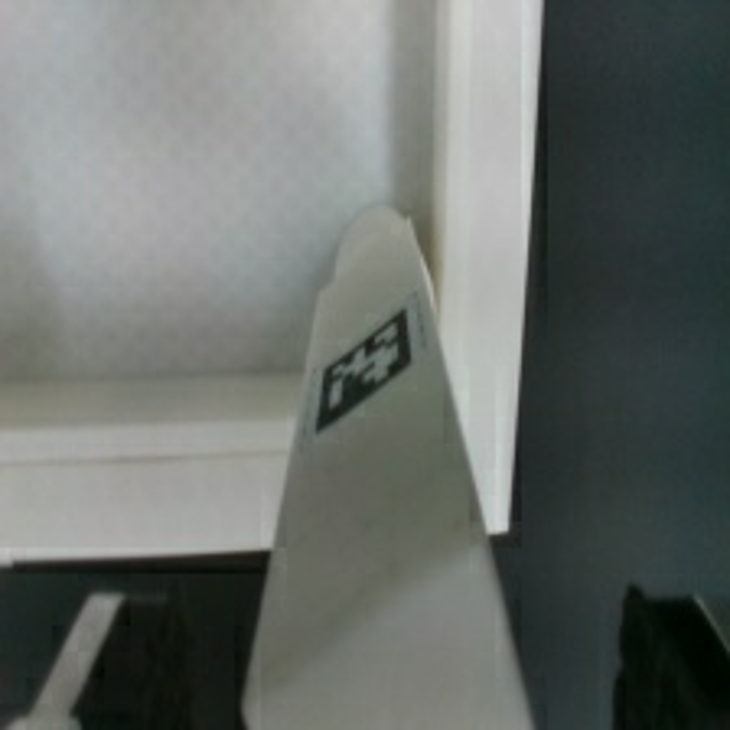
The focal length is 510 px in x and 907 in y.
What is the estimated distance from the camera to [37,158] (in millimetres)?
177

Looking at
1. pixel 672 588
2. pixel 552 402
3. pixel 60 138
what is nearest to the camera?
pixel 60 138

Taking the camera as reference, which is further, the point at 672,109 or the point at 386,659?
the point at 672,109

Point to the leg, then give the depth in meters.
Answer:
(386, 523), 0.070 meters

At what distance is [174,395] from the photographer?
0.618 ft

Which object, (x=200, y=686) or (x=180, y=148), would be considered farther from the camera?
(x=200, y=686)

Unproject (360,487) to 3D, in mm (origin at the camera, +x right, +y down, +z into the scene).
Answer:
(-2, 11, 79)

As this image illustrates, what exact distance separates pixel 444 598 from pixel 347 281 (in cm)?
10.2

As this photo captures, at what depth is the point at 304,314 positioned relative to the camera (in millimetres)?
193

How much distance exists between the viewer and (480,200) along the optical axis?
6.40 inches

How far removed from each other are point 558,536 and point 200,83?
0.173m

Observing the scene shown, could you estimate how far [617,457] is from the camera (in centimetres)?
21.4

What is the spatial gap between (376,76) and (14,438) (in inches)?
5.67

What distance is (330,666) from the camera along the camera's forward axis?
0.061 m

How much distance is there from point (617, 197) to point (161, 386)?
17.4cm

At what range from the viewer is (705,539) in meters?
0.224

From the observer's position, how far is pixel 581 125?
187mm

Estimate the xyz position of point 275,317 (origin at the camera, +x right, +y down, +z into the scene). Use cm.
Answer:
(-3.6, -0.9, 19.3)
